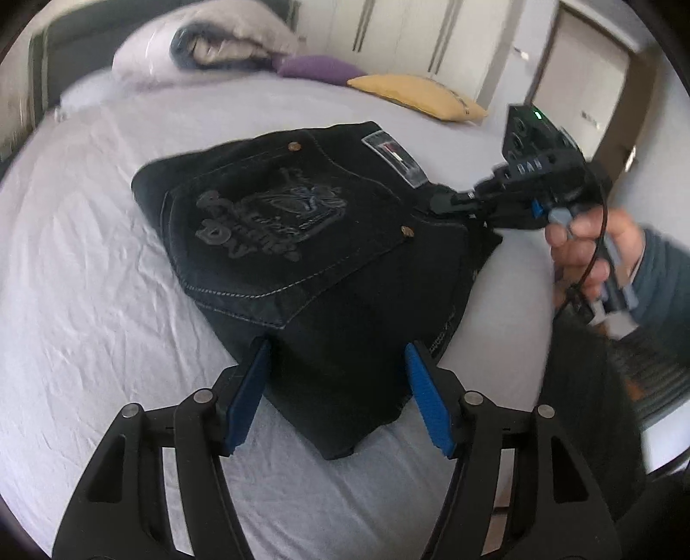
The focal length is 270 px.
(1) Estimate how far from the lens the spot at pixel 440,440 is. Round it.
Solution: 7 cm
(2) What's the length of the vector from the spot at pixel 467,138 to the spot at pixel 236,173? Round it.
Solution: 71 cm
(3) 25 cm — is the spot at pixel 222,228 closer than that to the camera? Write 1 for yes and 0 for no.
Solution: 1
